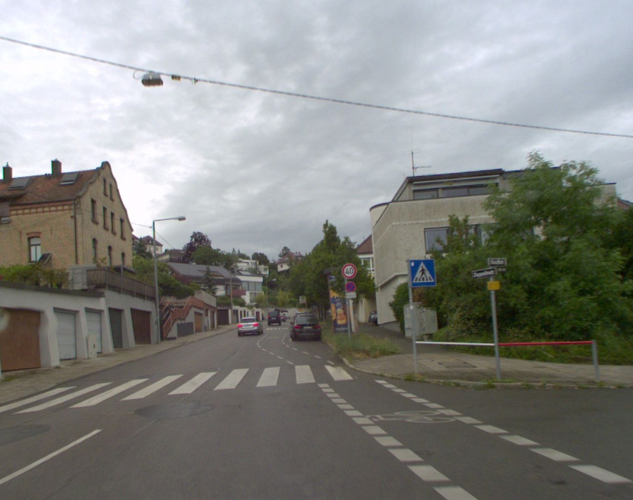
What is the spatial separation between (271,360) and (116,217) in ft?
91.6

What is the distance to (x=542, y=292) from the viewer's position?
59.5ft

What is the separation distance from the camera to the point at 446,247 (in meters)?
29.1

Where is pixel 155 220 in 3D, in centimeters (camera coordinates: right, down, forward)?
(-1163, -210, 3390)

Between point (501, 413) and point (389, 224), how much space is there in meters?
22.8

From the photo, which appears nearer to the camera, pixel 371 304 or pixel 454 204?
pixel 454 204

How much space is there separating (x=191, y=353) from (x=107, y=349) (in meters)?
5.10

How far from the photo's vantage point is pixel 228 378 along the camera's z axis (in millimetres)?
13057

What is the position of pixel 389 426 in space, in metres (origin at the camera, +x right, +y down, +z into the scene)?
(1.01, 2.53, 7.00)

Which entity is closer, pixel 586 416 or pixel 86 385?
pixel 586 416

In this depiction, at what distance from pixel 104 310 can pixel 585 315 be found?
821 inches

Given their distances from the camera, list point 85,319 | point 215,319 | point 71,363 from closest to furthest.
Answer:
point 71,363
point 85,319
point 215,319

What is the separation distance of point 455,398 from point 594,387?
3.77 metres

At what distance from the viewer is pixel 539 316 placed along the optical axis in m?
17.4

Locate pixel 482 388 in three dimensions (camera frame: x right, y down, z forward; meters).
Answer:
(3.78, 3.25, 11.77)

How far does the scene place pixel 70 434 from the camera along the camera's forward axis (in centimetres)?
676

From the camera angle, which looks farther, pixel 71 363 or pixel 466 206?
pixel 466 206

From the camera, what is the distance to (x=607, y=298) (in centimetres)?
1698

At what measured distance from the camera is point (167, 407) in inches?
347

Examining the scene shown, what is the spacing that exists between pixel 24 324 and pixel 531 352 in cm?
1757

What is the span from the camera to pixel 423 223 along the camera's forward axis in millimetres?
29640

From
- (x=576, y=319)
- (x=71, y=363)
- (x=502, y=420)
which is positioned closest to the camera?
(x=502, y=420)

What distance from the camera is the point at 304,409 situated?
8.55m
